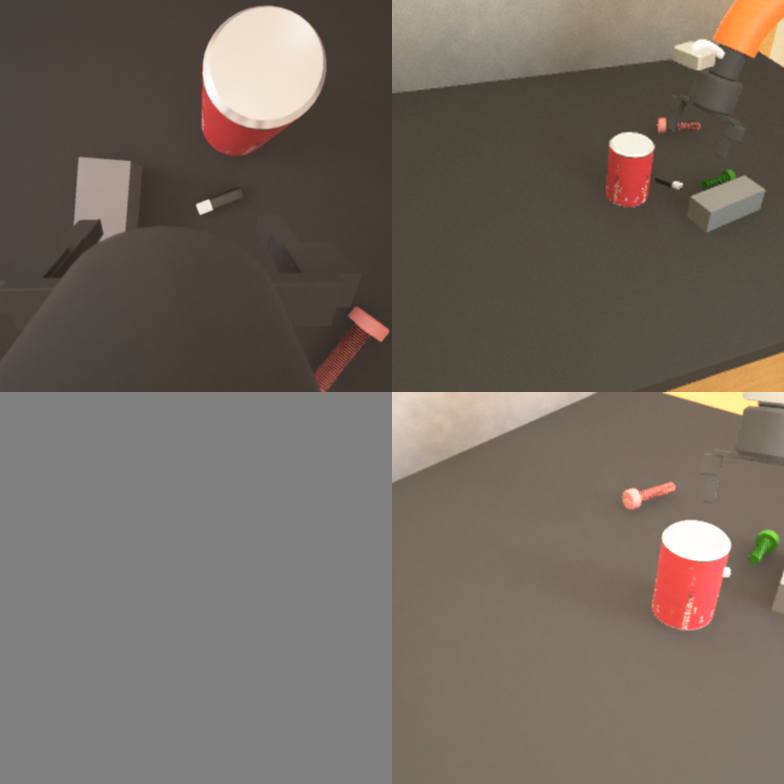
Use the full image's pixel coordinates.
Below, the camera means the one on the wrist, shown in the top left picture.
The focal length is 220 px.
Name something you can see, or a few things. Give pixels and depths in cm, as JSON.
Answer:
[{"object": "bolt", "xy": [349, 346], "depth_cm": 22.4}, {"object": "can", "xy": [259, 78], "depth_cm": 13.2}, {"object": "plug", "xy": [220, 200], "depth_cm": 23.2}, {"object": "block", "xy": [108, 193], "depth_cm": 20.3}]

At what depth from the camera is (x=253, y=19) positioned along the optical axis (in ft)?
0.43

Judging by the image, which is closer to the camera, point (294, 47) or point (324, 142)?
point (294, 47)

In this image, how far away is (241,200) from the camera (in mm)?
243

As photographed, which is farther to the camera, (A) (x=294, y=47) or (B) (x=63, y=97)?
(B) (x=63, y=97)

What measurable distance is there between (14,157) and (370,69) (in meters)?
0.40

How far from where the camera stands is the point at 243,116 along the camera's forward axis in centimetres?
13.3

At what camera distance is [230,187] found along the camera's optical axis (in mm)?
243

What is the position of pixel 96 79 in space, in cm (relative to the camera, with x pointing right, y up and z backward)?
(-11.2, 13.0, -24.3)

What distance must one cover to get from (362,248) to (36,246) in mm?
361

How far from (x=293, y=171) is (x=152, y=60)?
197 millimetres

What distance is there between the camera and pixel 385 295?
0.24 metres

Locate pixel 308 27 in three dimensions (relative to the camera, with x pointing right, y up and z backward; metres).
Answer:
(0.065, 0.098, -0.131)

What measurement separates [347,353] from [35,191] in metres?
0.37

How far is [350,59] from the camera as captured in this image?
23.8 centimetres

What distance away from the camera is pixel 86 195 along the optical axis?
203 millimetres

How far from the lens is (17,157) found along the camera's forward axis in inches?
9.69
